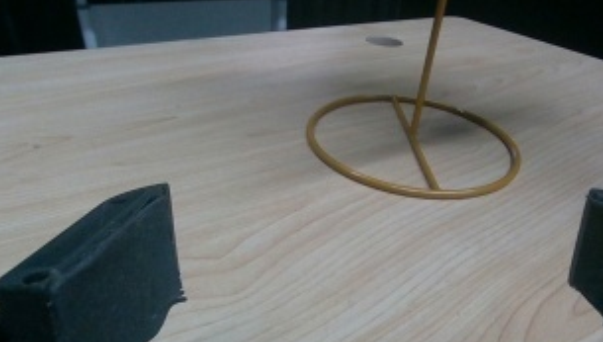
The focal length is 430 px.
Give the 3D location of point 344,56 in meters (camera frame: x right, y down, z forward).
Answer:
(0.051, -0.133, 0.505)

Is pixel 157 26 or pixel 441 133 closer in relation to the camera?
pixel 441 133

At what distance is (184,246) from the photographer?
0.22 metres

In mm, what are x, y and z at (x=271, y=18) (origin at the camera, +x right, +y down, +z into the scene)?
(-125, -658, 1904)

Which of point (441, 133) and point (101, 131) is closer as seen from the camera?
point (101, 131)

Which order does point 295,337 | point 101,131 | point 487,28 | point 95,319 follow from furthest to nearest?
point 487,28
point 101,131
point 295,337
point 95,319

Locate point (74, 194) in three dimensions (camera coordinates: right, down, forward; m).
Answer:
(-0.127, 0.014, 0.250)

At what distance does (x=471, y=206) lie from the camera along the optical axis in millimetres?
255

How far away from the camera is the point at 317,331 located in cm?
17.4

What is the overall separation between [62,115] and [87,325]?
0.31 meters

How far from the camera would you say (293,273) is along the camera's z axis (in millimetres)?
202

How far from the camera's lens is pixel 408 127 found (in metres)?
0.34

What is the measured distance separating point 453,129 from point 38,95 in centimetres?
33.7

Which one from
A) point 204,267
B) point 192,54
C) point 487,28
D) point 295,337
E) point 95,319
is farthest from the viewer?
point 487,28

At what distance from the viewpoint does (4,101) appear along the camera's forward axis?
0.35 metres

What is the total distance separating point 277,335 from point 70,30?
1.77 m

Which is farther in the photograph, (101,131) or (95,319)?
(101,131)

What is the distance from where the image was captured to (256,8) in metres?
1.84

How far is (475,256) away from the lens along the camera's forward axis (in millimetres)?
217

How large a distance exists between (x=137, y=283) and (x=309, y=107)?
0.989ft

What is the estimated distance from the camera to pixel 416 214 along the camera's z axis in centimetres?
24.5

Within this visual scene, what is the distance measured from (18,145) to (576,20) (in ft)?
5.31

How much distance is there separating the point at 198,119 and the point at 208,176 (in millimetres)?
85
